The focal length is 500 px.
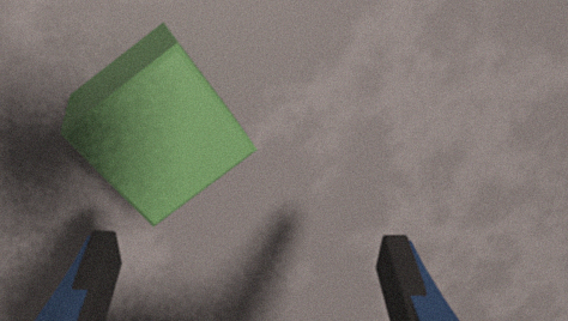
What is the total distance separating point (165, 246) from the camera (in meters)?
0.20

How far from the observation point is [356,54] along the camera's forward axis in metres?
0.19

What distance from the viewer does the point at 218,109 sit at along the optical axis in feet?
0.47

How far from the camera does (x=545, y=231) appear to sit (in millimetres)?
267

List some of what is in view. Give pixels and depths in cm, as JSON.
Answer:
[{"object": "cube", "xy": [155, 127], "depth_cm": 13.8}]

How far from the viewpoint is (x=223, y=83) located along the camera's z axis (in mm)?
181

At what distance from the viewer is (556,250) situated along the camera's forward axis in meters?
0.28

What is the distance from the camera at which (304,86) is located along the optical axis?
19.2cm

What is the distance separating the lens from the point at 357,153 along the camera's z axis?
21.2 cm
